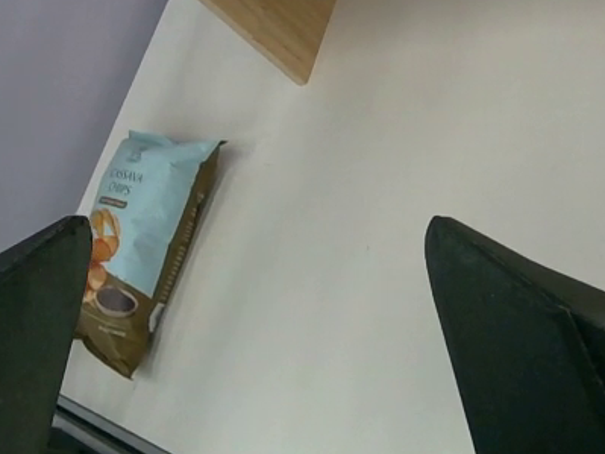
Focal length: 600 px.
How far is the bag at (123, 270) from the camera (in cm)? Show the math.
Actual size ≈ 24.0 cm
Edge pixels: (92, 351), (173, 141)
Size in pixels = sqrt((173 - 92)^2 + (351 - 141)^2) = 225 px
Depth = focal length * actual size / size in pixels = 600 * 24.0 / 225 = 64.0 cm
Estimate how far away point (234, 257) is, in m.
0.613
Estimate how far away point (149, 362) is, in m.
0.627
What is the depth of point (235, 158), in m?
0.688
